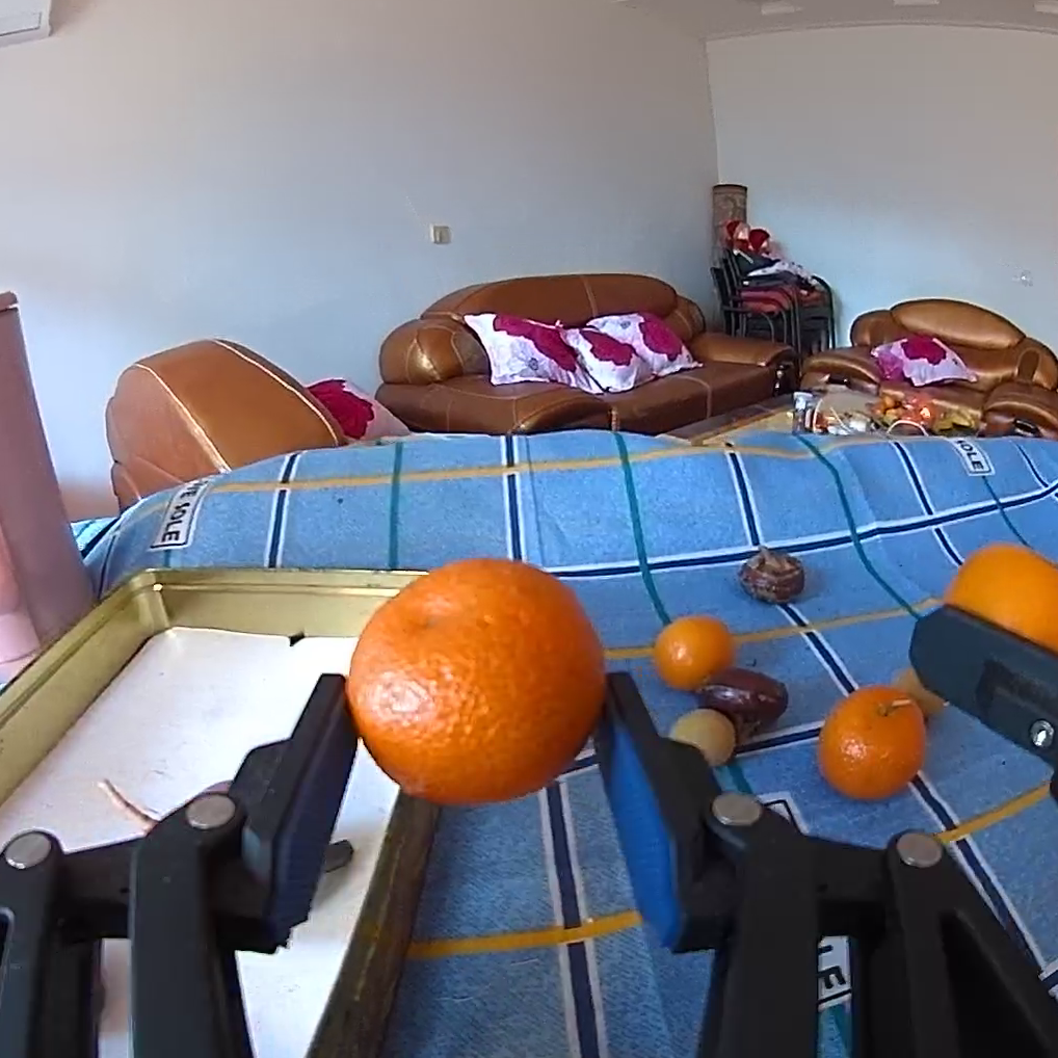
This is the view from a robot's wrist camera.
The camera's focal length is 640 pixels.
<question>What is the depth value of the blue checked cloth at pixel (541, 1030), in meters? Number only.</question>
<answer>0.141</answer>
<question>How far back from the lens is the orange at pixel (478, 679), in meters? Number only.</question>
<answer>0.098</answer>
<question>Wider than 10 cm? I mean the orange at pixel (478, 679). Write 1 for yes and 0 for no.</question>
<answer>0</answer>
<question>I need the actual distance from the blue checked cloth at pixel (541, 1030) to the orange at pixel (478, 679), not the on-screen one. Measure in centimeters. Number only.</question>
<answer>13.0</answer>
